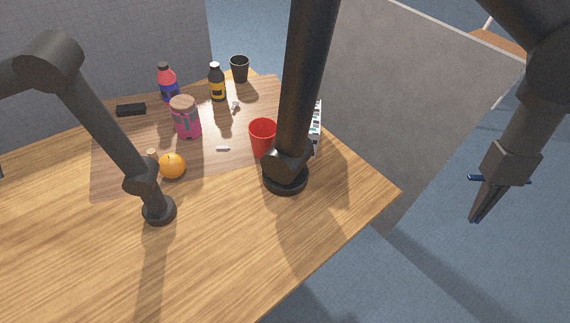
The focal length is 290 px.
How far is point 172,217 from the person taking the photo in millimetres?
684

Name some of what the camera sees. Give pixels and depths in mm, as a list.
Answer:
- cup [261, 130]: 836 mm
- jar [185, 116]: 789 mm
- bottle [167, 82]: 882 mm

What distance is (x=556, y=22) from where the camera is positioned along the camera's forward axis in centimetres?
31.0

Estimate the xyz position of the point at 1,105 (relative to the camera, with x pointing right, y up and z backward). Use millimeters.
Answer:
(-952, 188, -959)

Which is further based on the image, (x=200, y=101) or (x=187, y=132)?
(x=200, y=101)

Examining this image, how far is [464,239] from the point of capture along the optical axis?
1506 mm

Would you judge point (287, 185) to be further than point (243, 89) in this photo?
No

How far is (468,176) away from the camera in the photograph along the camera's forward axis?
1.597 feet

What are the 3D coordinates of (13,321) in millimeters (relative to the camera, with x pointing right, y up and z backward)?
(-515, -303, -543)

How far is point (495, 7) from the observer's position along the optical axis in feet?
1.083

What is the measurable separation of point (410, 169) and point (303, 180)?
1.907ft

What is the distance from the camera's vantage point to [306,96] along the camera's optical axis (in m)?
0.534

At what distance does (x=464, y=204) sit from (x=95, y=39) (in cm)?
194.6

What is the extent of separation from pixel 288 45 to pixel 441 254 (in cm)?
141.1

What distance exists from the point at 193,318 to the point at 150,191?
267mm

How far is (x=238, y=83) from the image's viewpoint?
41.53 inches

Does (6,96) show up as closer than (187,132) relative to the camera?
Yes

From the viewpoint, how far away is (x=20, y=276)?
59.3 cm
